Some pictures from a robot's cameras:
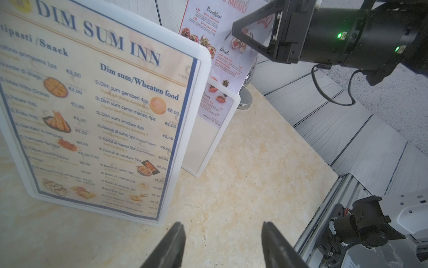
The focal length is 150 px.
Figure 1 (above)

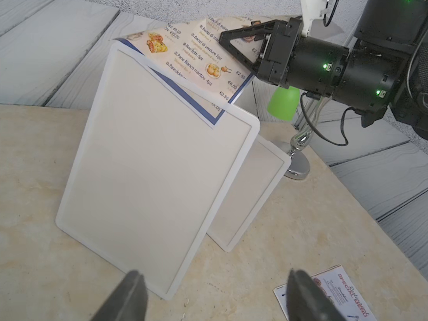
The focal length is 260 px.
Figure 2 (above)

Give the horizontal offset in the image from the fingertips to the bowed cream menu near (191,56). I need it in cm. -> Left: 2.2 centimeters.
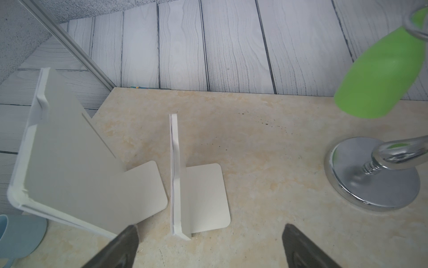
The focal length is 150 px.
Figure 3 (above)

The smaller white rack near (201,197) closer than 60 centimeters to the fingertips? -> Yes.
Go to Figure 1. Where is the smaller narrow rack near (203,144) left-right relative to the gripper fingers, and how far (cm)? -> Left: 3.4 centimeters.
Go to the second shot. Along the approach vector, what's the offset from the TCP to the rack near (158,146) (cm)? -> 23.8 centimeters.
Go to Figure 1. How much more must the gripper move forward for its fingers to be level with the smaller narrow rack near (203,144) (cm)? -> 23.4 centimeters.
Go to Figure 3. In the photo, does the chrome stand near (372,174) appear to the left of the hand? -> No.
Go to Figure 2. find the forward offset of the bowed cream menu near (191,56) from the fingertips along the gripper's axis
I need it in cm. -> 26.9 centimeters.
